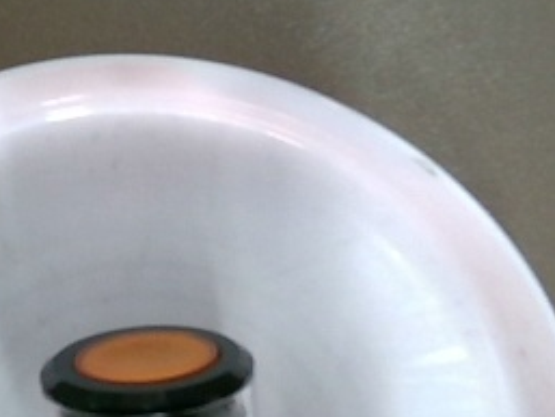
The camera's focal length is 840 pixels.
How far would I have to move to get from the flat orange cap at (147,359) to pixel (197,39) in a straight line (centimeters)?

roughly 6.9 cm

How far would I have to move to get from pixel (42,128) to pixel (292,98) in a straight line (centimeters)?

roughly 4.9 cm

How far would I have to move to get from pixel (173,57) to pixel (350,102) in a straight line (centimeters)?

roughly 3.7 cm

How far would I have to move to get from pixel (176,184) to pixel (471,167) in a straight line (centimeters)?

roughly 6.1 cm

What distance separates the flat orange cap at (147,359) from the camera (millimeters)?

Somewhere near 137 mm.

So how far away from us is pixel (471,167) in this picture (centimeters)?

It's about 17.8 cm away.

